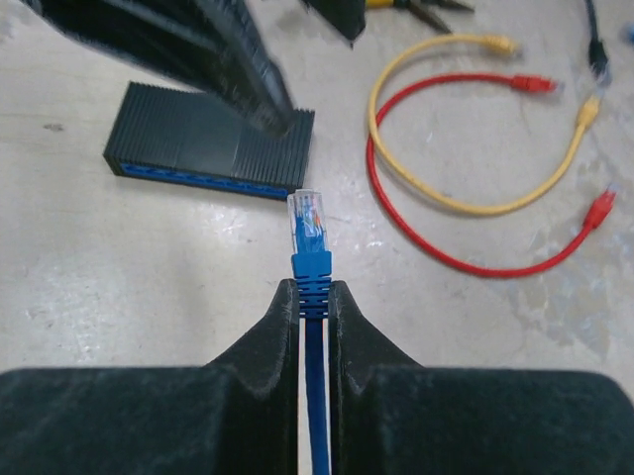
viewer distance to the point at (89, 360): 27.2 centimeters
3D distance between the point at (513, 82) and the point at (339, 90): 15.3 centimeters
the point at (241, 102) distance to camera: 14.3 centimeters
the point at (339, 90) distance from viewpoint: 36.3 centimeters
